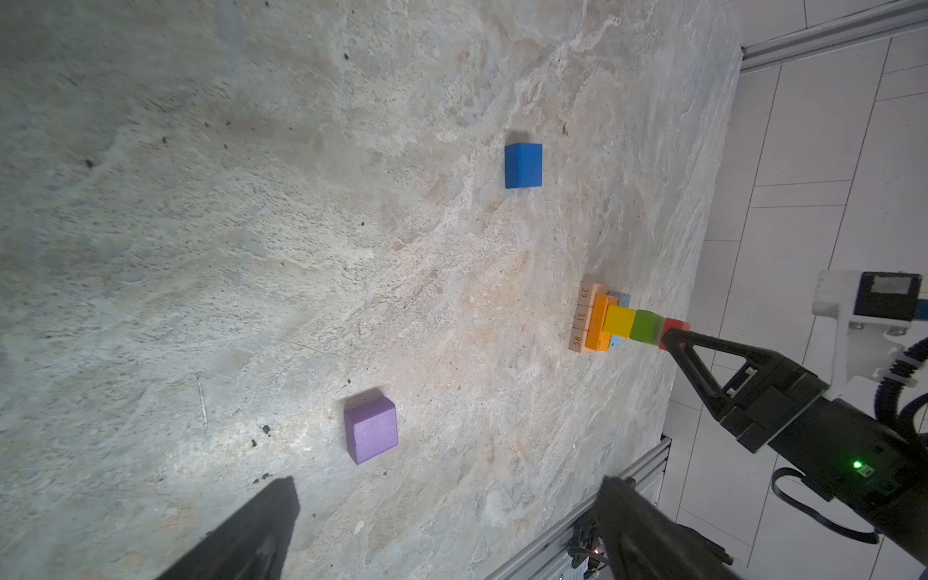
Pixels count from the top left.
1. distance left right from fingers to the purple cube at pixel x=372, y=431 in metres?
0.046 left
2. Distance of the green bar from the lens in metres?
0.330
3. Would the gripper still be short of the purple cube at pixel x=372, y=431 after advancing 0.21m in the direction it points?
no
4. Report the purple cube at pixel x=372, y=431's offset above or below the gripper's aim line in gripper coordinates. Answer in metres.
0.069 down
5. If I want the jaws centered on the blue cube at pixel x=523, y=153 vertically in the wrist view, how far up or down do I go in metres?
0.076 up
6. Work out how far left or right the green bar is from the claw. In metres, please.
0.209 right
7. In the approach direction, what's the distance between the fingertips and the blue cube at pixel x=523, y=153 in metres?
0.211
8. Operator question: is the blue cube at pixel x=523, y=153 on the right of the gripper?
yes
